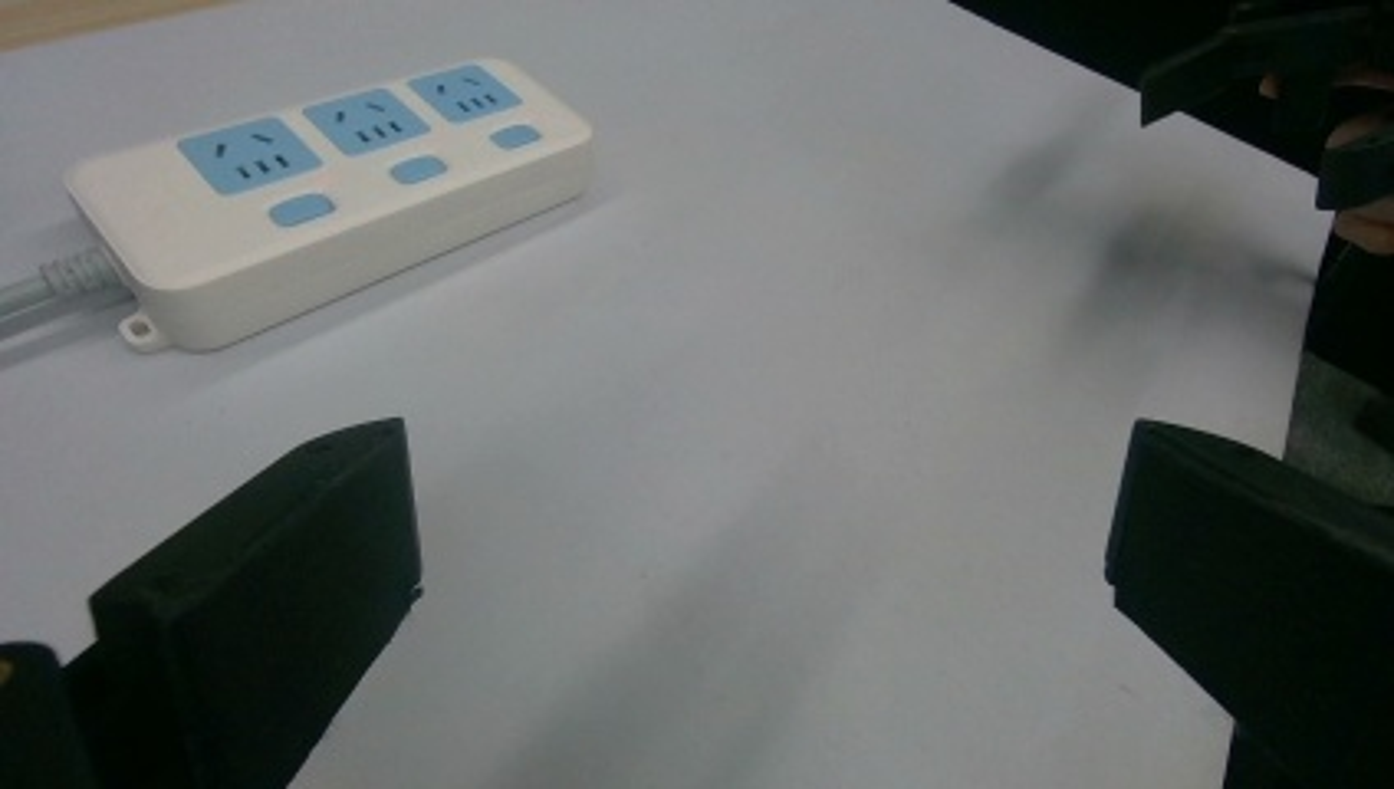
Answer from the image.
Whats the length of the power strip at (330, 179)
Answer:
Approx. 6.6 in.
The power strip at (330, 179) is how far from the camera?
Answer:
Approx. 9.5 in.
